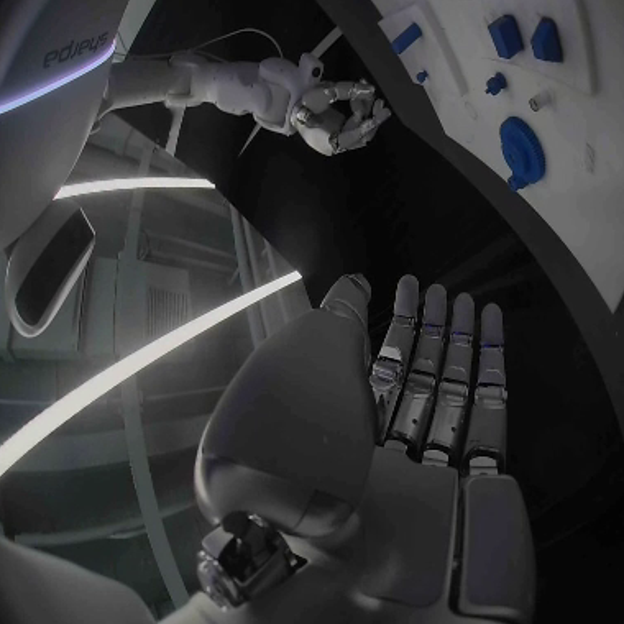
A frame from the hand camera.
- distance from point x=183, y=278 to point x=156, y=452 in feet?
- About 5.4ft apart.
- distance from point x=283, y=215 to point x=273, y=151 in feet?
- About 1.3ft apart.
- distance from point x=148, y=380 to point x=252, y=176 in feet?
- About 5.9ft apart.
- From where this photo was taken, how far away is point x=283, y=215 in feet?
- Maybe 5.2ft.
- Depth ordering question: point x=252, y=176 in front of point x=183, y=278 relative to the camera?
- yes
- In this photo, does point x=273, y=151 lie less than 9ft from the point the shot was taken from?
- yes
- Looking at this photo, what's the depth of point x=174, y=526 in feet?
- Depth: 4.9ft.
